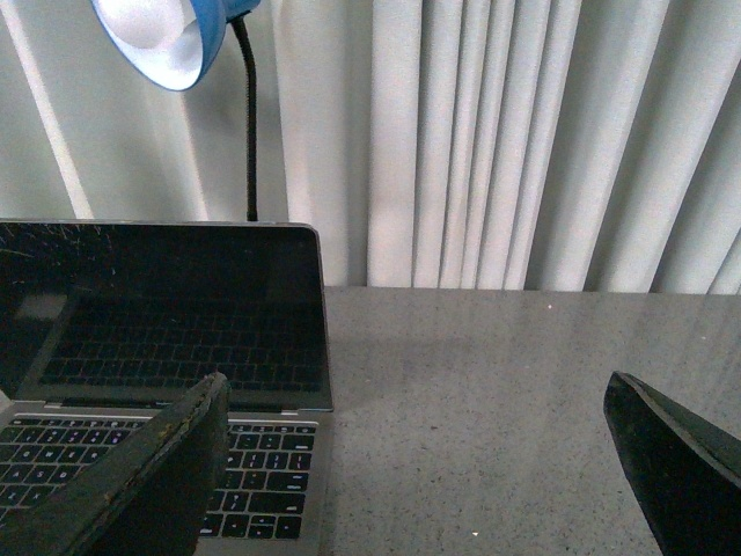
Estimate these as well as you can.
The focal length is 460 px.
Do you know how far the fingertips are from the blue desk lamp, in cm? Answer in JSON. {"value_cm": 36.9}
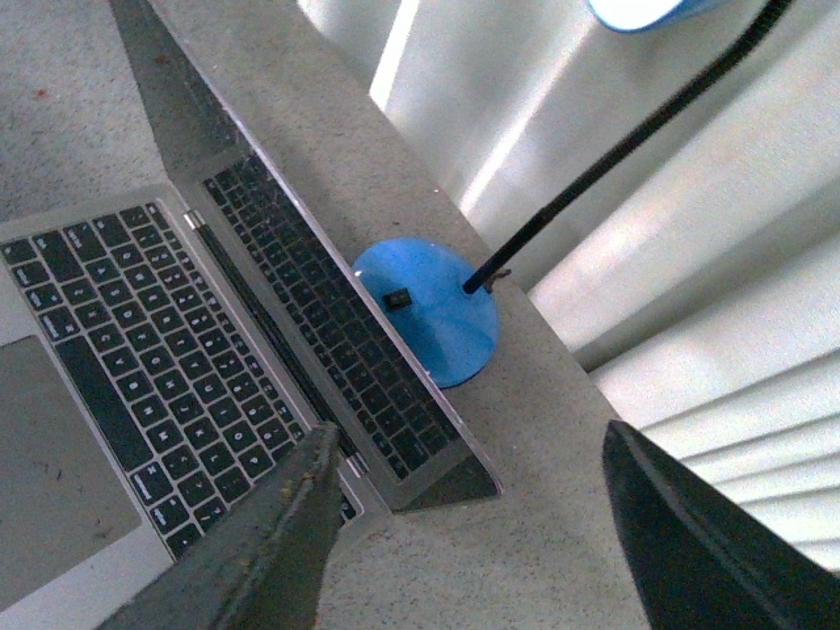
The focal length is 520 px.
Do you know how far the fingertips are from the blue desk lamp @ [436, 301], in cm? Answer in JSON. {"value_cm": 33.4}
